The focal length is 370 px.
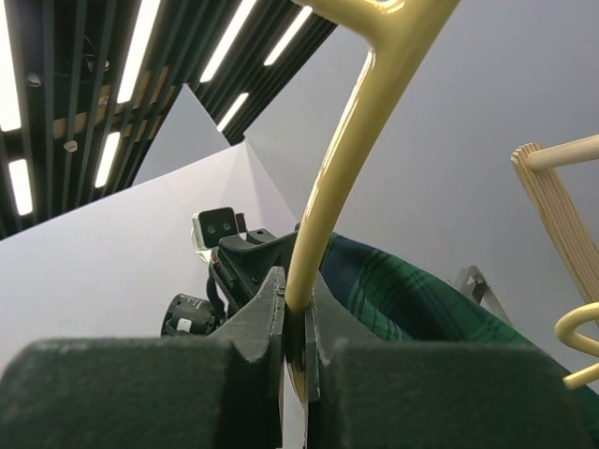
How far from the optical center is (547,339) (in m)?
0.78

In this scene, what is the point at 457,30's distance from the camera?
649 millimetres

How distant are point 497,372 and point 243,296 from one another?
1.039 feet

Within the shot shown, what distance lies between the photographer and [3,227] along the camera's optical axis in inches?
136.85

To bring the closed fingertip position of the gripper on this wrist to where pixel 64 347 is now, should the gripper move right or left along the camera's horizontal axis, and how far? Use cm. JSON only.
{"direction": "left", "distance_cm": 2.1}

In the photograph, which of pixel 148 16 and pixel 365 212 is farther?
pixel 148 16

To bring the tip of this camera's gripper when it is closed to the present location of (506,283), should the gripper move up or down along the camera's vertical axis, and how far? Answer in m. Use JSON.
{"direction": "down", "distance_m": 0.100}

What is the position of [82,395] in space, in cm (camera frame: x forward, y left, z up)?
(3.1, 1.9, -1.4)

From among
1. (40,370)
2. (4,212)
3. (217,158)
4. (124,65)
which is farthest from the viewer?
(4,212)

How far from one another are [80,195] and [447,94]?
4083 mm

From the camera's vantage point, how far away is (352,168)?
71mm

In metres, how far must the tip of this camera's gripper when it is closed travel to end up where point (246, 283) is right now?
0.19

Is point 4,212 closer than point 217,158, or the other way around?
point 217,158

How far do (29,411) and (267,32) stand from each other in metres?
3.38

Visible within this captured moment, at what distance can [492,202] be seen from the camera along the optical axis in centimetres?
73.9

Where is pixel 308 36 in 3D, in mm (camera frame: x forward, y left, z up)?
(3347, -79, 1757)

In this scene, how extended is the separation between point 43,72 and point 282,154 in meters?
1.86

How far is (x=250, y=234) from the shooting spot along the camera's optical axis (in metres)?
0.38

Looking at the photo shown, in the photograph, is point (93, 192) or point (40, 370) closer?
point (40, 370)

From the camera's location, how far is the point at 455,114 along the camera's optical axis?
714 millimetres

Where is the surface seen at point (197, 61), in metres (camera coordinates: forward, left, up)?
(2.816, 0.792, 1.292)

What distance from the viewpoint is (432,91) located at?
0.72 m

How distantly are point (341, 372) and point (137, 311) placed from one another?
2.976 feet

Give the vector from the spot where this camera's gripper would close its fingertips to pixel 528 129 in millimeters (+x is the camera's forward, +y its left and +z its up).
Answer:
(496, -406, 195)

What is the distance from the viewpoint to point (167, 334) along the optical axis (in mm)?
386

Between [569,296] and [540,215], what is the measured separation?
0.963 feet

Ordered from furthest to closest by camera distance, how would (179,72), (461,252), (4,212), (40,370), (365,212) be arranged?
(4,212) → (179,72) → (365,212) → (461,252) → (40,370)
